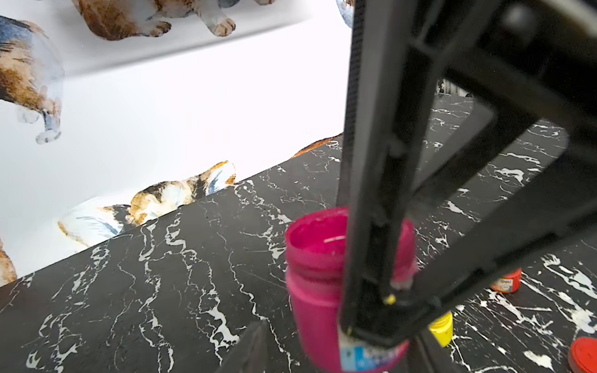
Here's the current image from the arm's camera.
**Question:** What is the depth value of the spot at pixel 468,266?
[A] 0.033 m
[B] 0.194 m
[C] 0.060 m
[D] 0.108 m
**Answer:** [C] 0.060 m

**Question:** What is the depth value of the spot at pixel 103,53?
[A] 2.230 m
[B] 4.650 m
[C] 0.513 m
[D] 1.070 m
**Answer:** [C] 0.513 m

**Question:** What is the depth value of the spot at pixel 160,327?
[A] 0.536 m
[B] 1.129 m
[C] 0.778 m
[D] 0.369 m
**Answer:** [D] 0.369 m

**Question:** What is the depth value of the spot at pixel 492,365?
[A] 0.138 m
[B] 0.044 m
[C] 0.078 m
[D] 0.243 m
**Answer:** [D] 0.243 m

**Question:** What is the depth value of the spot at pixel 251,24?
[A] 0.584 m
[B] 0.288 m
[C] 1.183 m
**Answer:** [A] 0.584 m

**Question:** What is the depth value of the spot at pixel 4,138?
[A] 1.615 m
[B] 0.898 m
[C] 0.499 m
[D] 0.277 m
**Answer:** [C] 0.499 m

